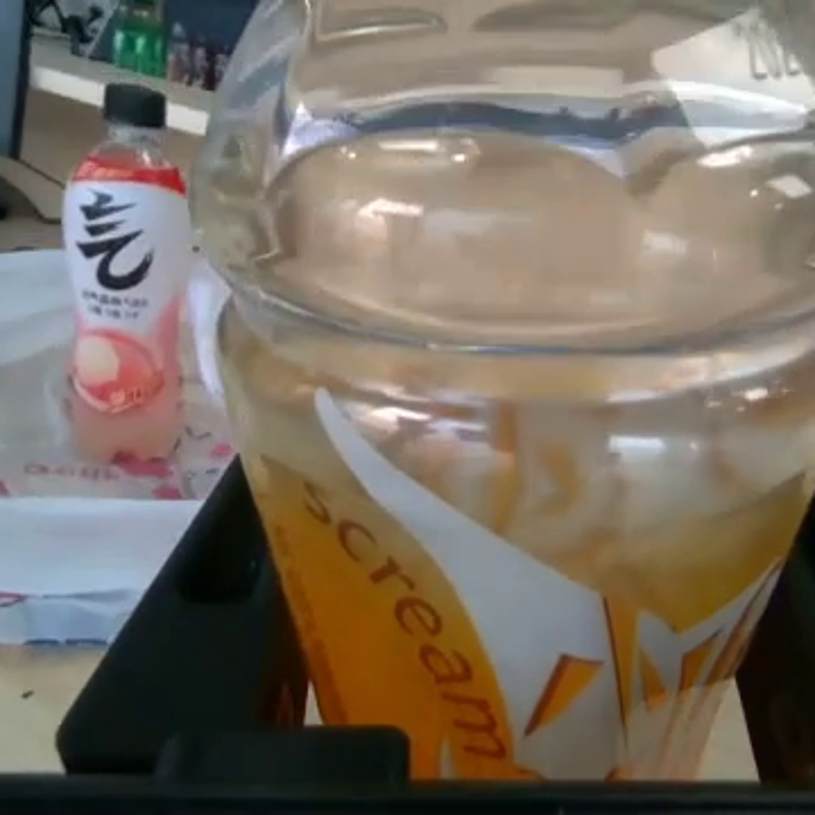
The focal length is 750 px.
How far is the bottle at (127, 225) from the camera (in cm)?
40.9
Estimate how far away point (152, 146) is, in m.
0.39
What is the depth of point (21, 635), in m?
0.30
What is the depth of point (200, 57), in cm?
212.6
